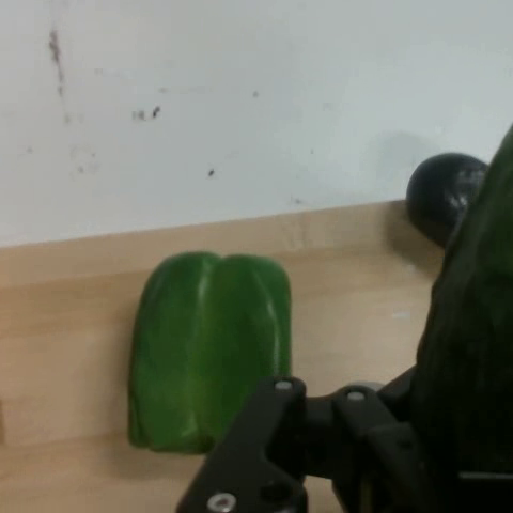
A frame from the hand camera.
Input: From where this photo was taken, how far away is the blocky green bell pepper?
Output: 24.2cm.
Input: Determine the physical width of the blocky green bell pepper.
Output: 6.1cm.
